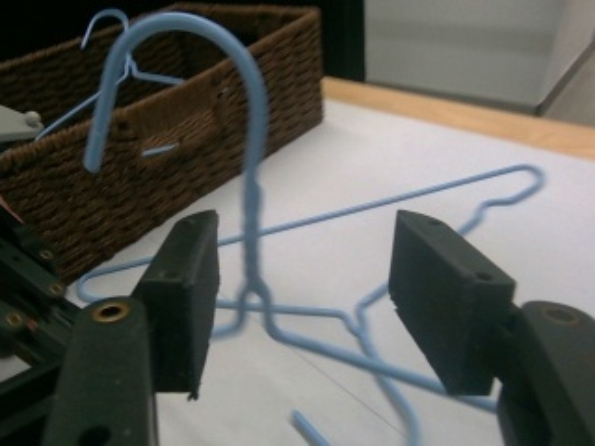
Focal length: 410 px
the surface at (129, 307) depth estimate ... 7 centimetres
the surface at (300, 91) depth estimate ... 43 centimetres
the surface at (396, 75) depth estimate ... 182 centimetres
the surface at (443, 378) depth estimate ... 8 centimetres
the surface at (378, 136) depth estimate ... 44 centimetres
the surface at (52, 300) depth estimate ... 18 centimetres
